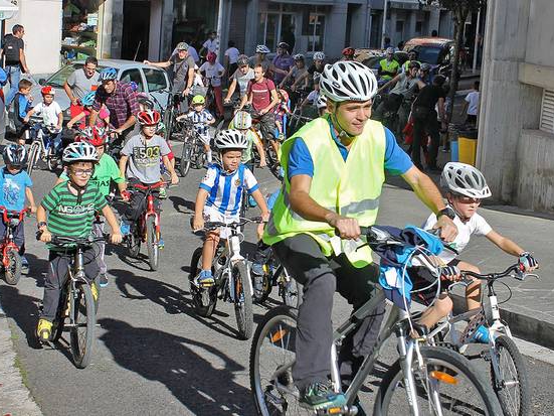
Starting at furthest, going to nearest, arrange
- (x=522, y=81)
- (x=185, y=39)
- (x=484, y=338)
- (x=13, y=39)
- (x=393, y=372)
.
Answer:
(x=185, y=39) → (x=13, y=39) → (x=522, y=81) → (x=484, y=338) → (x=393, y=372)

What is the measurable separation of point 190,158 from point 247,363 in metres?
10.5

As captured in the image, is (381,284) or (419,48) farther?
(419,48)

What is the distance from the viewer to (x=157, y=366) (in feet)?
27.0

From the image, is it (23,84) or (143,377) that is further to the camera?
(23,84)

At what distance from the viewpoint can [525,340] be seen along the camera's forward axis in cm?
934

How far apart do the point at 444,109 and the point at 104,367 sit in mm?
14924

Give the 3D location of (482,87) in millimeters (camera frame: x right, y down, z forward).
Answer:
(3095, -1821, 16772)

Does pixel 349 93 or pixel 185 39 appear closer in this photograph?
pixel 349 93

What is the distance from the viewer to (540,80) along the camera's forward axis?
15.5 m

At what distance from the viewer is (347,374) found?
578 centimetres

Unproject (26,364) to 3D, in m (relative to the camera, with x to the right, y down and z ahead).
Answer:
(-1.83, 1.14, 8.19)

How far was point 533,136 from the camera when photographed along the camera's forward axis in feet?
51.7

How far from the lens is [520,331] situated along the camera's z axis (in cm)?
954

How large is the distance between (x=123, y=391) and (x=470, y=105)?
1737cm

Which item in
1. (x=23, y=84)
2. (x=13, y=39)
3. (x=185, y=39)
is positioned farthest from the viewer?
(x=185, y=39)

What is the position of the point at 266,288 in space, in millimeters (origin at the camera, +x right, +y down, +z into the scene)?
(-92, 733, 10151)

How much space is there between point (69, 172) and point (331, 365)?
3882mm

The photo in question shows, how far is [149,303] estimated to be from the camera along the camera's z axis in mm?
10298

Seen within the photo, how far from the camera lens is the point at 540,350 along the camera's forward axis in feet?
29.6

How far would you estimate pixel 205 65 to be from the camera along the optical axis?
26.1 m

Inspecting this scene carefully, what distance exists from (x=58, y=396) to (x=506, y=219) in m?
8.75

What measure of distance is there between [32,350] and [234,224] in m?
1.99
